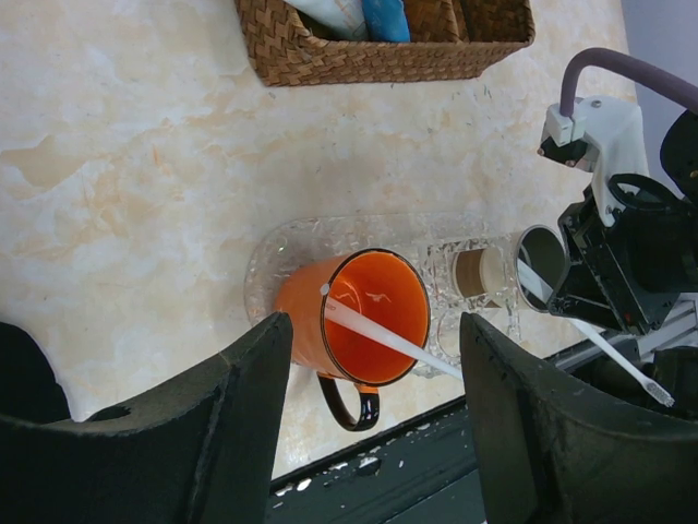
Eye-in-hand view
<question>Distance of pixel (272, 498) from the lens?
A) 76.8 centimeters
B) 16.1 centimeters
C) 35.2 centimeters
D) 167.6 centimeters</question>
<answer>C)</answer>
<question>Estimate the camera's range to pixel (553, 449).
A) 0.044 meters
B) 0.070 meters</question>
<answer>B)</answer>
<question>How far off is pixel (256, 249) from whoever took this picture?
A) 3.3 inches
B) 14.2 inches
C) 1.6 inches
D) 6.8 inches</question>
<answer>B)</answer>
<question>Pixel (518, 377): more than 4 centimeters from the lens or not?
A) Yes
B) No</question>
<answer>A)</answer>
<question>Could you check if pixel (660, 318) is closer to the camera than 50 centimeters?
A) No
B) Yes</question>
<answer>B)</answer>
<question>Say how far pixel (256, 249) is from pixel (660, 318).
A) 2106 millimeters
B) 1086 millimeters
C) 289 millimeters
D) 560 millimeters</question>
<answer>C)</answer>
